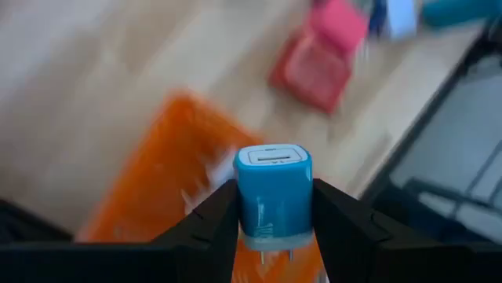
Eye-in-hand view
- position of the blue charger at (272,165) wrt camera, x forward, y right, z up, units cm?
= (8.4, 0.6, -0.7)
